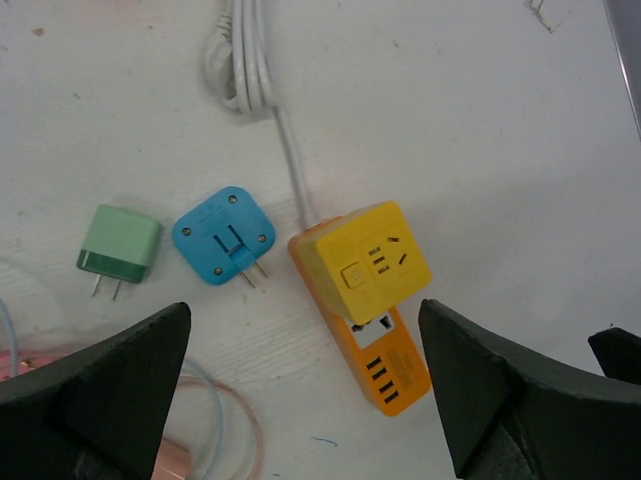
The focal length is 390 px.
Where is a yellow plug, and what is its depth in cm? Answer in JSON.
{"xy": [362, 259], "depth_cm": 23.2}
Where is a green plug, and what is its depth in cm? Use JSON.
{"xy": [123, 237], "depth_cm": 25.2}
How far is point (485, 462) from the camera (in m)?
0.09
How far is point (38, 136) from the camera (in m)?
0.26
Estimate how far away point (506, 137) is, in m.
0.38
